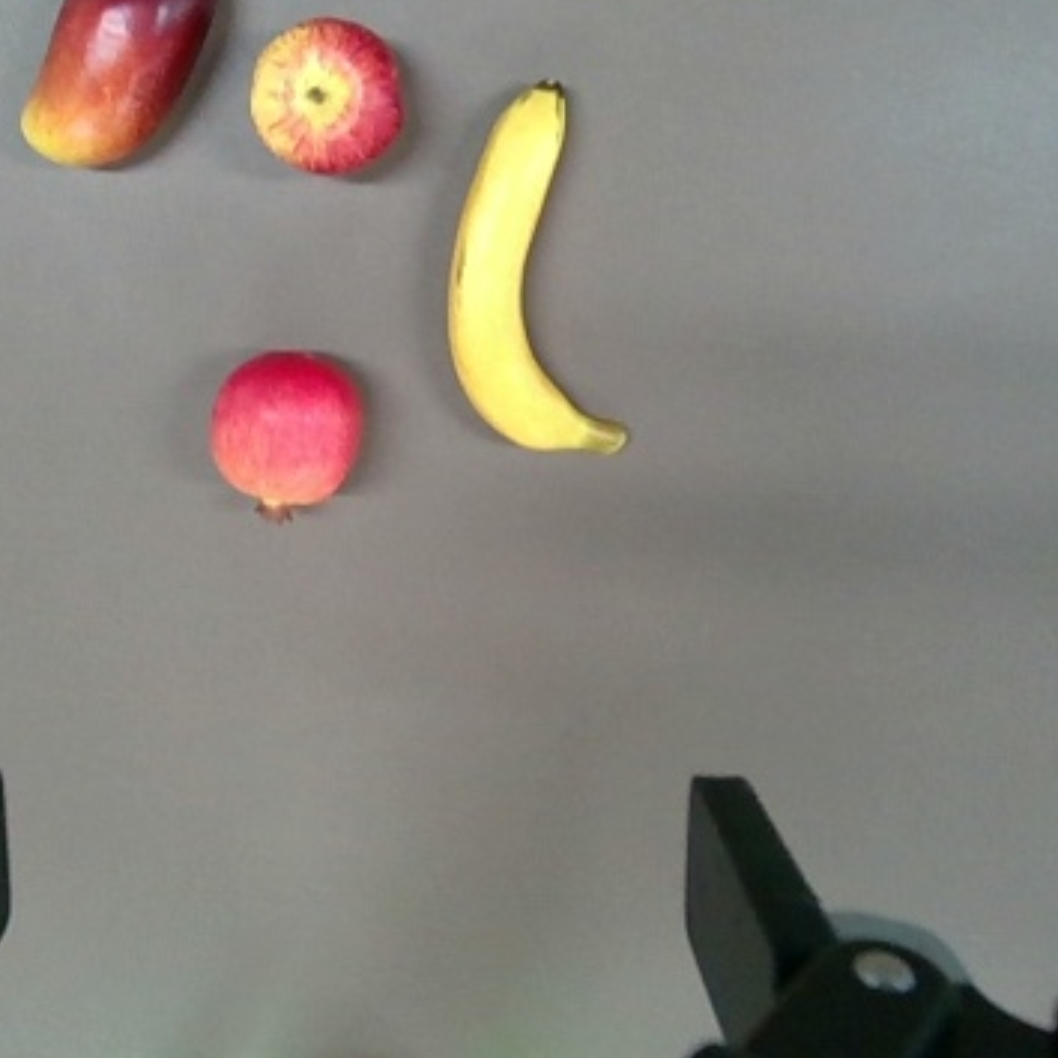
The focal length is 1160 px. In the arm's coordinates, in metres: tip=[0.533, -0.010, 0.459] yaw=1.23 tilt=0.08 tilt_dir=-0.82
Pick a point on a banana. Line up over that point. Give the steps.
Banana: at (512, 393)
Going straight down, the gripper lands at: (430, 380)
Gap right in the picture ≈ 0.043 m
Gap up in the picture ≈ -0.002 m
Picture right, in the arm's axes = (cos(yaw), sin(yaw)) = (cos(1.23), sin(1.23)) = (0.334, 0.942)
Picture up, in the arm's axes = (-sin(yaw), cos(yaw)) = (-0.942, 0.334)
Move = gap right × picture right + gap up × picture up = 0.043 × (0.334, 0.942) + (-0.002) × (-0.942, 0.334) = (0.016, 0.040) m
Target = tip + move = (0.533, -0.010) + (0.016, 0.040) = (0.549, 0.030) m
Distance to move = √(0.016² + 0.040²) = 0.043 m
Lined up before moving (within 0.02 m)? 0.043 ≥ 0.02, so no
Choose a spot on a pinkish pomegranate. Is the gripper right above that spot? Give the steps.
Pinkish pomegranate: at (285, 416)
Going straight down, the gripper lands at: (430, 380)
Gap right in the picture ≈ -0.068 m
Gap up in the picture ≈ -0.007 m
Picture right, in the arm's axes = (cos(yaw), sin(yaw)) = (cos(1.23), sin(1.23)) = (0.334, 0.942)
Picture up, in the arm's axes = (-sin(yaw), cos(yaw)) = (-0.942, 0.334)
Move = gap right × picture right + gap up × picture up = -0.068 × (0.334, 0.942) + (-0.007) × (-0.942, 0.334) = (-0.016, -0.066) m
Target = tip + move = (0.533, -0.010) + (-0.016, -0.066) = (0.517, -0.076) m
Distance to move = √((-0.016)² + (-0.066)²) = 0.068 m
Lined up (within 0.02 m)? 0.068 ≥ 0.02, so no
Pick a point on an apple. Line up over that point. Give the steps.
Apple: at (327, 85)
Going straight down, the gripper lands at: (430, 380)
Gap right in the picture ≈ -0.043 m
Gap up in the picture ≈ 0.148 m
Picture right, in the arm's axes = (cos(yaw), sin(yaw)) = (cos(1.23), sin(1.23)) = (0.334, 0.942)
Picture up, in the arm's axes = (-sin(yaw), cos(yaw)) = (-0.942, 0.334)
Move = gap right × picture right + gap up × picture up = -0.043 × (0.334, 0.942) + 0.148 × (-0.942, 0.334) = (-0.154, 0.009) m
Target = tip + move = (0.533, -0.010) + (-0.154, 0.009) = (0.379, -0.001) m
Distance to move = √((-0.154)² + 0.009²) = 0.154 m
Lined up before moving (within 0.02 m)? 0.154 ≥ 0.02, so no
